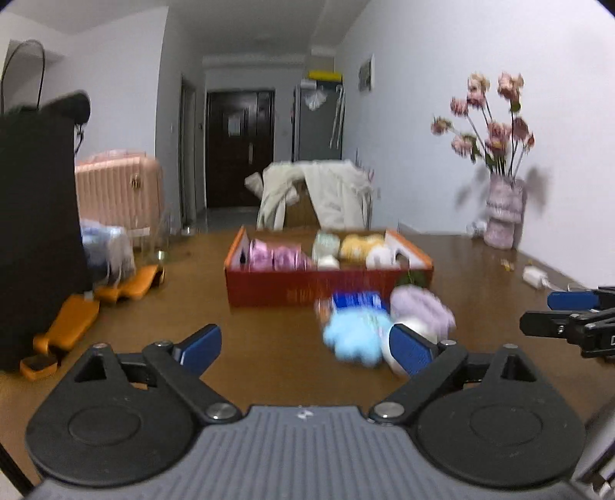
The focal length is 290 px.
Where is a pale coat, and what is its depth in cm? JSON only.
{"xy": [319, 192], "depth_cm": 133.7}
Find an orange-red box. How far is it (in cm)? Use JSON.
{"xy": [307, 291], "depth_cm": 42.5}
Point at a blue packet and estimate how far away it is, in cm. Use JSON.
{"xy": [358, 300], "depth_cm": 41.4}
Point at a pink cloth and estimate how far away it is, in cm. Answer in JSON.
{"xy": [276, 255], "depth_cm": 51.3}
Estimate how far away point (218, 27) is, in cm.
262.2
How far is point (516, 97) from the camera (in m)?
0.498
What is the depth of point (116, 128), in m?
2.248
